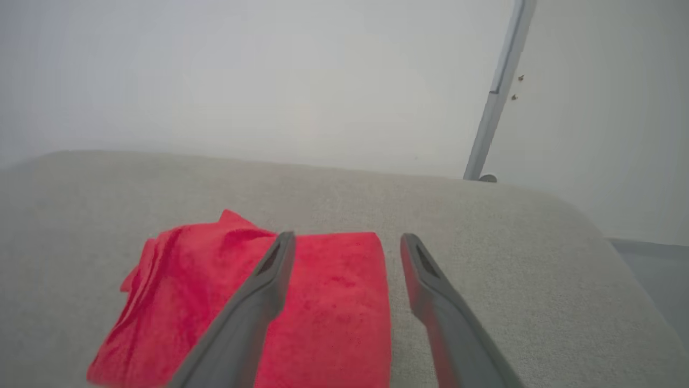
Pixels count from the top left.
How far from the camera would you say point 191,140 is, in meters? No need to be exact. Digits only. 0.66
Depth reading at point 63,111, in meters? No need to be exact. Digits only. 0.66
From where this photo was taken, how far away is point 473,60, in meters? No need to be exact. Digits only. 0.47
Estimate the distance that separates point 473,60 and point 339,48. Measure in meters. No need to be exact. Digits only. 0.25
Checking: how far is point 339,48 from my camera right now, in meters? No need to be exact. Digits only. 0.50
